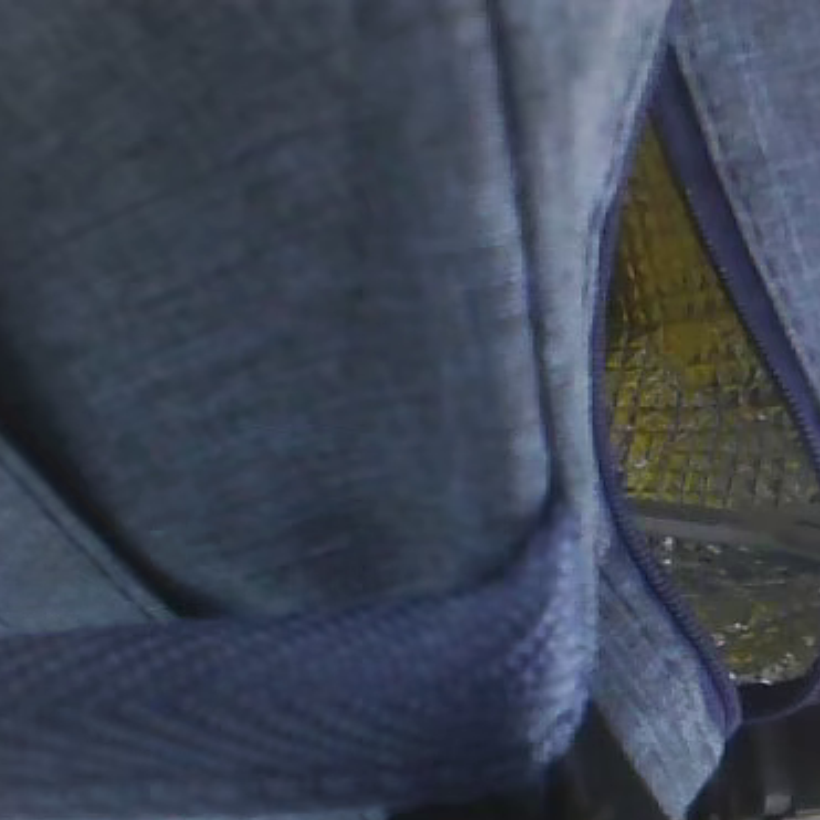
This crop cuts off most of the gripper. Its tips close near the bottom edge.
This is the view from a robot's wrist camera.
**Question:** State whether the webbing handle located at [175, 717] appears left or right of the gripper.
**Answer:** left

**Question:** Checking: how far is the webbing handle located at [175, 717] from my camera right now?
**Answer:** 9.1cm

